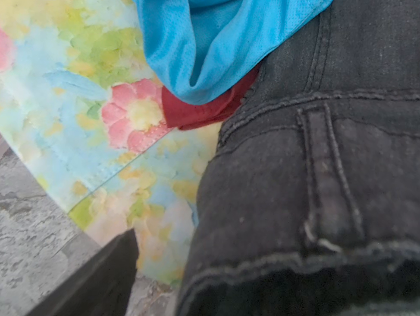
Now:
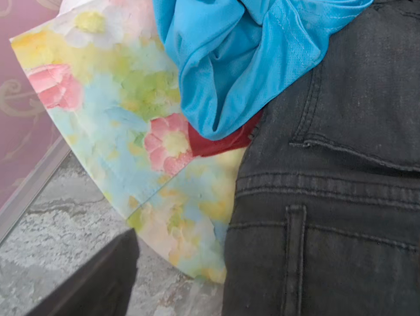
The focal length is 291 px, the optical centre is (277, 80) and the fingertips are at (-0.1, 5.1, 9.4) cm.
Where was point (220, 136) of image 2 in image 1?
[202, 97]
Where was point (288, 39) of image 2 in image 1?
out of view
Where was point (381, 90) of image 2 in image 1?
[411, 37]
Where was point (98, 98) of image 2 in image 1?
[36, 58]
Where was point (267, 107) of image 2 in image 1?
[265, 62]
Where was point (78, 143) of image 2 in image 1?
[2, 114]
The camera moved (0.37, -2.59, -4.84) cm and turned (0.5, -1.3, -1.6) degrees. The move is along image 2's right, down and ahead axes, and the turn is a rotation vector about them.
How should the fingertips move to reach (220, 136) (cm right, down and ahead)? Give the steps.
In image 1: (202, 97)
Lens distortion: small, but non-square pixels can throw off triangulation
Estimated depth ~ 19.0 cm
Right of the camera ~ -3.8 cm
Down from the camera ~ 3.4 cm
From the fingertips = (right, down, depth) - fingertips = (-3.8, 3.4, 19.0) - (-0.1, 5.1, 9.4) = (-3.7, -1.7, 9.6) cm
Would the fingertips close on that exact spot? no
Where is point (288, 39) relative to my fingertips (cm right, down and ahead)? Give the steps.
In image 1: out of view, so can't triangulate
Estimated depth ~ 21.2 cm
Right of the camera ~ 0.8 cm
Down from the camera ~ -2.8 cm
From the fingertips = (right, down, depth) - fingertips = (0.8, -2.8, 21.2) - (-0.1, 5.1, 9.4) = (0.9, -7.9, 11.8) cm
Would the fingertips close on that exact spot? no
